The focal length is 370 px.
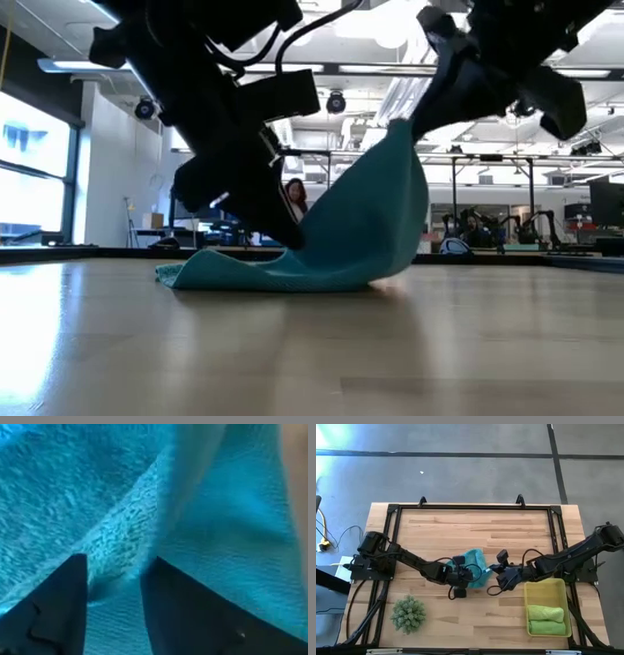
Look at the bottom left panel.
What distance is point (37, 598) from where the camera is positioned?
0.241ft

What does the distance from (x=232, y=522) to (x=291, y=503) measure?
1.12 inches

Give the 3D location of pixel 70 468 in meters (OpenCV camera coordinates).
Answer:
(-0.032, -0.027, 0.135)

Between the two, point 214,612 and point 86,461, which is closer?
point 214,612

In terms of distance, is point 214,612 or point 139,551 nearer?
point 214,612

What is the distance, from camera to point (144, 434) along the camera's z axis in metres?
0.135

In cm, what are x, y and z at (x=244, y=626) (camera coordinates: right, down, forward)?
(1.6, 1.5, 7.0)

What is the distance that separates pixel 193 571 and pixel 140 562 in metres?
0.030

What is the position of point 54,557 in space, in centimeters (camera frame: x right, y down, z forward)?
(-3.8, 0.7, 13.5)

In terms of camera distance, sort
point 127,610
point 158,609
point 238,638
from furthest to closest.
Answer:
point 127,610
point 158,609
point 238,638

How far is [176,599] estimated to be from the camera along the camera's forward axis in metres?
0.081

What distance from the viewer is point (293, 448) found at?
0.491 feet

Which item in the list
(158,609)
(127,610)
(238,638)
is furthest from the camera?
(127,610)

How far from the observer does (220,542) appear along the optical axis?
0.131 metres

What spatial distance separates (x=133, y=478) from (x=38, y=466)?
0.037 m

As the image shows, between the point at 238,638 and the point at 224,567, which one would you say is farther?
the point at 224,567

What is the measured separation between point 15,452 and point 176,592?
3.41 inches

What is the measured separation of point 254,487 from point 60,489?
0.069 meters

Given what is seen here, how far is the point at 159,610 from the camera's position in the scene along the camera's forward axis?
90 mm

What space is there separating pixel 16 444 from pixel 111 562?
0.204 feet

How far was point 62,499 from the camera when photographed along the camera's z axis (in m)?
0.135

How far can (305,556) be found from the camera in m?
0.142

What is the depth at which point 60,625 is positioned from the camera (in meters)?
0.064
